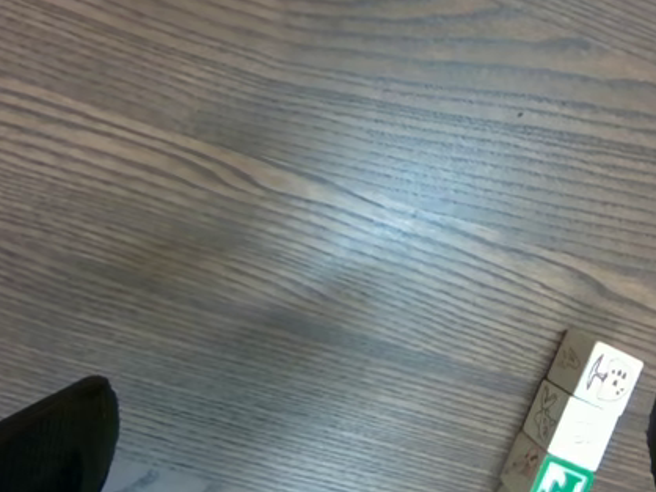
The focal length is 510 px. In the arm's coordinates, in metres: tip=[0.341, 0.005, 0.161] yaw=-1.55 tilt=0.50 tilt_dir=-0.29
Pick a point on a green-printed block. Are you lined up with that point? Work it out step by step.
Green-printed block: at (567, 483)
Going straight down, the gripper lands at: (317, 297)
Error right in the image ≈ 0.123 m
Error up in the image ≈ -0.091 m
Image right, in the arm's axes = (cos(yaw), sin(yaw)) = (cos(-1.55), sin(-1.55)) = (0.021, -1.000)
Image up, in the arm's axes = (-sin(yaw), cos(yaw)) = (1.000, 0.021)
Move = error right · image right + error up · image up = 0.123 · (0.021, -1.000) + (-0.091) · (1.000, 0.021) = (-0.088, -0.125) m
Target = tip + move = (0.341, 0.005) + (-0.088, -0.125) = (0.253, -0.120) m
Distance to move = √((-0.088)² + (-0.125)²) = 0.153 m
Lined up (within 0.02 m)? 0.153 ≥ 0.02, so no
